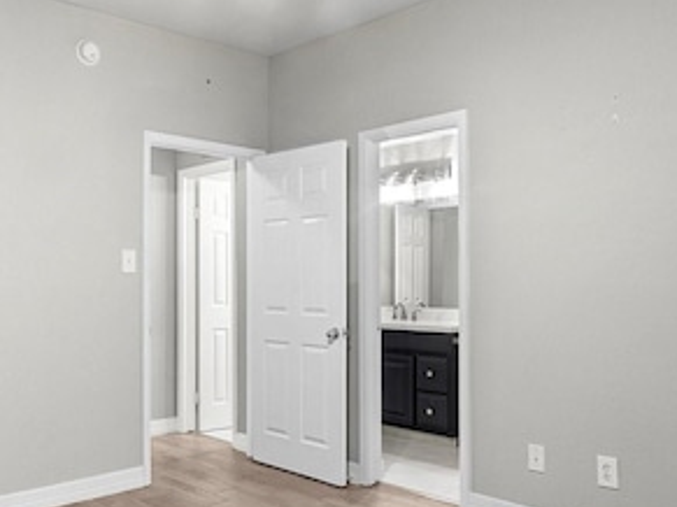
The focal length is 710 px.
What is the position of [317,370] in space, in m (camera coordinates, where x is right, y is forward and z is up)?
(-0.14, 4.29, -0.72)

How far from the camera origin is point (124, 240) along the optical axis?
4.04 m

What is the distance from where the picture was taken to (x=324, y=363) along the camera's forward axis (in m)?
4.25

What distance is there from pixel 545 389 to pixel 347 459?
1.37m

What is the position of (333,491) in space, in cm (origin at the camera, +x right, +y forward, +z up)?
(-3, 405, -138)

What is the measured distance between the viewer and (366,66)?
14.0 feet

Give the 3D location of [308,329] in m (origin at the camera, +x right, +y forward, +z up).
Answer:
(-0.19, 4.35, -0.47)

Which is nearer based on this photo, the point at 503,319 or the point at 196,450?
the point at 503,319

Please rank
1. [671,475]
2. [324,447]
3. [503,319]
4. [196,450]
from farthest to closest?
1. [196,450]
2. [324,447]
3. [503,319]
4. [671,475]

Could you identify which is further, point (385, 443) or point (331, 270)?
point (385, 443)

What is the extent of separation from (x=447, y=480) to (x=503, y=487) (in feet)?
2.61

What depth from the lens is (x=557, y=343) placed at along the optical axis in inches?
133

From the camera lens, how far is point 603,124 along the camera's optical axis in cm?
328

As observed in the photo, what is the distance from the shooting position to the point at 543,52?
3.49 meters

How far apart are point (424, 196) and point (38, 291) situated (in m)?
3.34

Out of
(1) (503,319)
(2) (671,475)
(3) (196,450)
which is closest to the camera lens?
(2) (671,475)

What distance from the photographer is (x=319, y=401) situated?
14.0 feet

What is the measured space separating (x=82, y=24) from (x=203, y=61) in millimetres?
819

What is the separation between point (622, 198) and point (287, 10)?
2.08 meters

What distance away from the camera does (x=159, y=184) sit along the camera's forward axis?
18.2 ft

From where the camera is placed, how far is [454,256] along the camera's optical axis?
5948 millimetres

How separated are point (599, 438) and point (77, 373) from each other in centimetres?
266

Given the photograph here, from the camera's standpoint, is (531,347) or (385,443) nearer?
(531,347)
